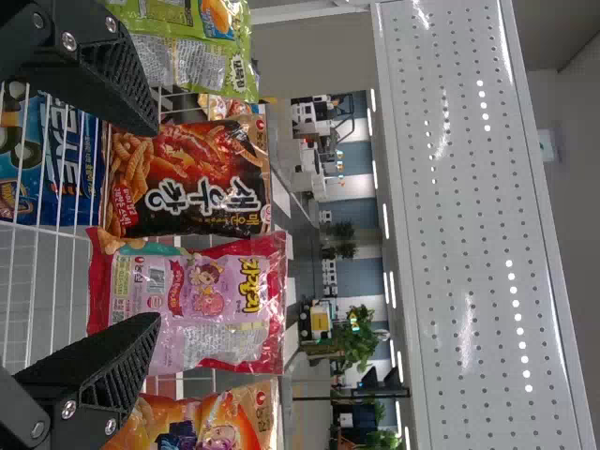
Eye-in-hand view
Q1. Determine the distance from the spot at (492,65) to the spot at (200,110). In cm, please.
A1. Just about 98.6 centimeters.

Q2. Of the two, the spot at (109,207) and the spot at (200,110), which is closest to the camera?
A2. The spot at (109,207) is closer.

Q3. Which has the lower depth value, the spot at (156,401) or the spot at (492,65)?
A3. I'd say the spot at (156,401).

